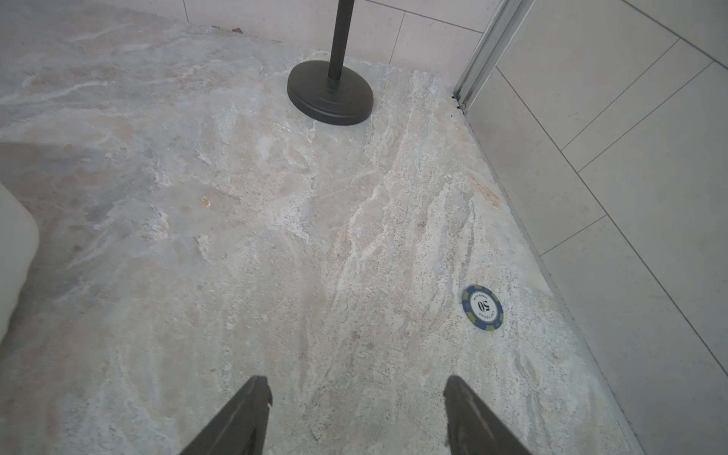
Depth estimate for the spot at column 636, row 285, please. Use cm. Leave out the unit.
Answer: 25.7
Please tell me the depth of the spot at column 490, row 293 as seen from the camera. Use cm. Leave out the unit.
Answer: 25.0
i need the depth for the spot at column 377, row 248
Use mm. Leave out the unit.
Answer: 245
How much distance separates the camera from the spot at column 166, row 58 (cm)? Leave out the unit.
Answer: 32.0
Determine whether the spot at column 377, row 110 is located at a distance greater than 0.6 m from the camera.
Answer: nope
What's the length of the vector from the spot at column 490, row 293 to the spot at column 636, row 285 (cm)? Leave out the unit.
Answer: 15.2
